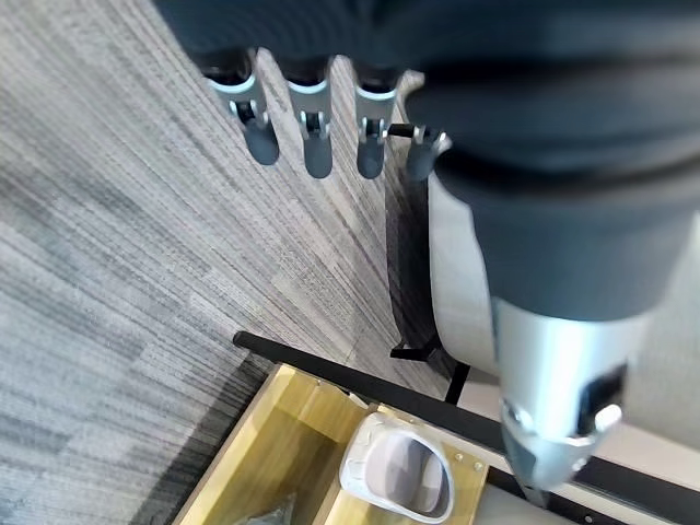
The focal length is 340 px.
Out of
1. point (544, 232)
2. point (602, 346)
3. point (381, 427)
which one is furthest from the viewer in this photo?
point (381, 427)

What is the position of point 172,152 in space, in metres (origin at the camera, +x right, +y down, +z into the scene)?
(-0.263, -0.185, 0.493)

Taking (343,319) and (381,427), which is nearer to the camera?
(381,427)

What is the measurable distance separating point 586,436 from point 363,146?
140mm

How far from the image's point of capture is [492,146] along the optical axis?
61mm

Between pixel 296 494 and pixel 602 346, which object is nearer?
pixel 602 346

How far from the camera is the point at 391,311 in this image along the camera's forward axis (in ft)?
3.104

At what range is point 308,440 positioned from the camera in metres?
0.596

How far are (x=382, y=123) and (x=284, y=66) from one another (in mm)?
50

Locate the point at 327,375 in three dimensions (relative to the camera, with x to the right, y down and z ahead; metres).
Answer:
(-0.039, 0.127, 0.459)

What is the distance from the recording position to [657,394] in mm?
665

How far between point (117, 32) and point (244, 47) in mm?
521

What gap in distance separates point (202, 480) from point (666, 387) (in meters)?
0.811

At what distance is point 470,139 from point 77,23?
0.559 m

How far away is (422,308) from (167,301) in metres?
0.756

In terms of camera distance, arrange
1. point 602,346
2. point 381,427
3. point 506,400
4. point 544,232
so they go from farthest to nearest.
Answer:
point 381,427 → point 506,400 → point 602,346 → point 544,232

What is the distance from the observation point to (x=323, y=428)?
62.0 centimetres

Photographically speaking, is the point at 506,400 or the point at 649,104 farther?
the point at 506,400

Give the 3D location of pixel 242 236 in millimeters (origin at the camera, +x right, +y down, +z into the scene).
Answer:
(-196, -77, 589)

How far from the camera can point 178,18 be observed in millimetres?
69

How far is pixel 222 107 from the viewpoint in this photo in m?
0.538

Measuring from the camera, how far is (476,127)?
2.37 inches

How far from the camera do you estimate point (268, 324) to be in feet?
2.116
